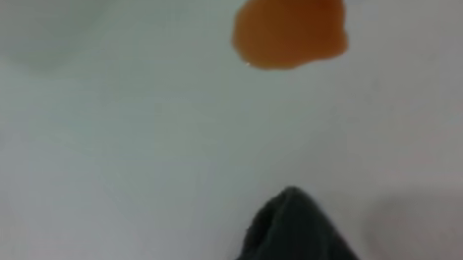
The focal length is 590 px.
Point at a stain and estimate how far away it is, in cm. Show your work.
Position in the image: (290, 24)
Edge pixels: (234, 28), (344, 20)
Span in the image = sqrt((344 - 234)**2 + (28 - 20)**2) = 110 px
Real span ~ 4.5 cm
Distance from the camera = focal length * real span / span in the image = 590 * 4.5 / 110 = 24.1 cm
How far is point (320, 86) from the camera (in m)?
0.240
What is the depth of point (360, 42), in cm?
24.4
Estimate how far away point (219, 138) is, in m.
0.237
